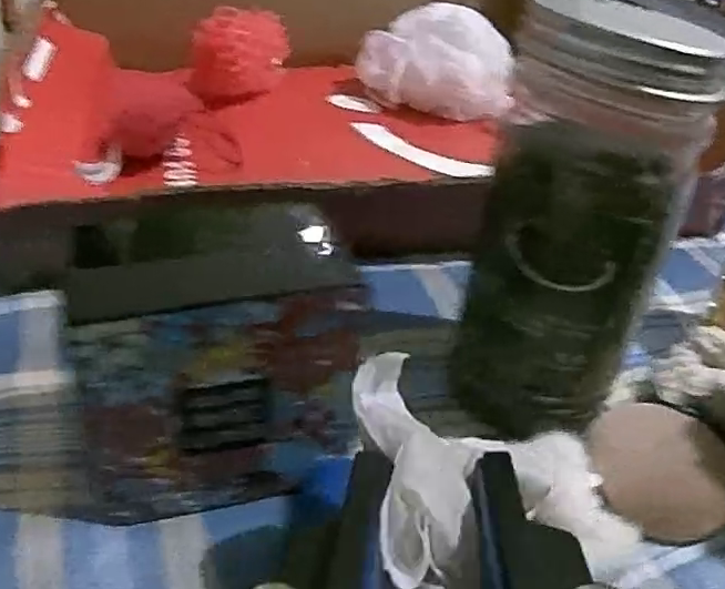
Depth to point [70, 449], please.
0.177 metres
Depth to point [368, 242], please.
0.266 metres
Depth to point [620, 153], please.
0.153 metres
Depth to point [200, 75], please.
0.378 metres
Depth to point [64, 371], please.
0.201 metres
